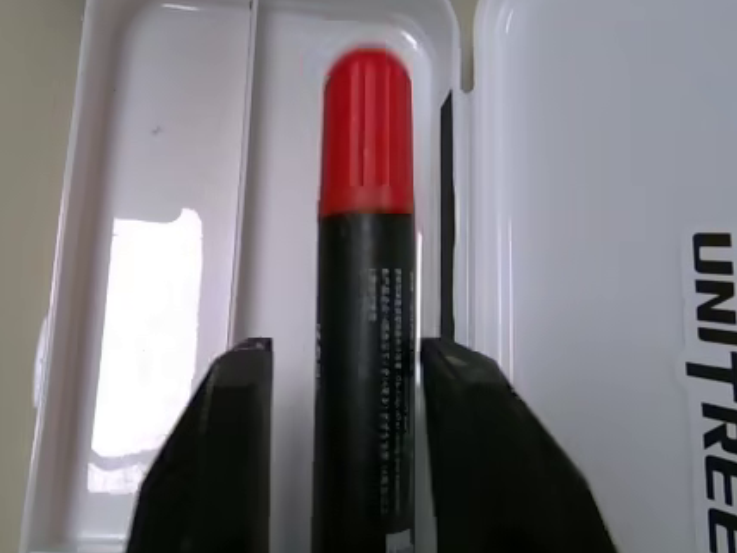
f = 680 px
(1) 3.3 cm of clearance, enough for the red cap seen at (365, 124)? (Y/N)
Solution: Y.
(2) What is the longest measurement of the red cap seen at (365, 124)? No need to be exact.
Solution: 3 cm.
(3) Along the viewing direction, how far away is the marker seen at (362, 526)? No need to be exact.
Solution: 11 cm.
(4) Calculate the distance from the marker seen at (362, 526) to the red cap seen at (365, 124). No need to be exact.
Solution: 7 cm.
